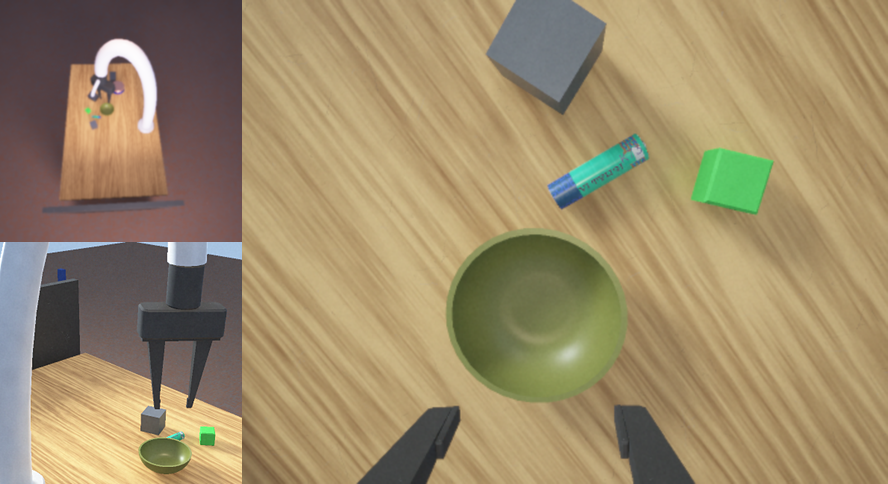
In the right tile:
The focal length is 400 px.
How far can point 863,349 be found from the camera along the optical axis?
0.216 metres

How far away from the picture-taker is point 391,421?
234 mm

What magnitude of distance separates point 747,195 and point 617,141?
67 mm

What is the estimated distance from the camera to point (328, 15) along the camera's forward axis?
0.658 ft

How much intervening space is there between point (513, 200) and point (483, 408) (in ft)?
0.393

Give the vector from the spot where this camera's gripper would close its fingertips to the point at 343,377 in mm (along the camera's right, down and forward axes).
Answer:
(-119, 30, 118)

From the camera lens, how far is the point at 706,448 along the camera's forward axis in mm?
228

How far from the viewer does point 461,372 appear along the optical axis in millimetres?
228

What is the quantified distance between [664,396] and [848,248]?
0.124 m

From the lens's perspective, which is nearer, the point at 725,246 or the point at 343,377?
the point at 725,246

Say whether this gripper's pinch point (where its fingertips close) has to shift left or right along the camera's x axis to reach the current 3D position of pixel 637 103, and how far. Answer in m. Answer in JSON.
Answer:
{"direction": "right", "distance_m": 0.044}

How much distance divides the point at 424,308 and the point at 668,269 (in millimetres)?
135

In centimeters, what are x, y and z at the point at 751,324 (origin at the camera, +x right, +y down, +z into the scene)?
(10.0, 4.4, 21.6)

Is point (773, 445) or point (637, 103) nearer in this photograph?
point (637, 103)

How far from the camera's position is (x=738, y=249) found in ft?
0.690

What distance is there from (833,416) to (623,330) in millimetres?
136

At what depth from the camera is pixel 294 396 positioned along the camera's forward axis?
0.234 meters

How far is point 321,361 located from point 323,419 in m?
0.037

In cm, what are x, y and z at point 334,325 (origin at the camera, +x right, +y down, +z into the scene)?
(-12.9, 4.7, 22.6)

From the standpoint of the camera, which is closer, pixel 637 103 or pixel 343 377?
pixel 637 103

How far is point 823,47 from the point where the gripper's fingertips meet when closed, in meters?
0.209

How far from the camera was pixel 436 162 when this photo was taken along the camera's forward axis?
8.26 inches

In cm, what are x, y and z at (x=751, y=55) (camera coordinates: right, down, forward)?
(9.0, -9.0, 19.5)

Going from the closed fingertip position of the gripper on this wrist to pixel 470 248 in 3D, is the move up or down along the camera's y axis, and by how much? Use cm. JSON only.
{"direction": "up", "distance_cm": 4.4}

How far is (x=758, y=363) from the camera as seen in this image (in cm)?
21.9
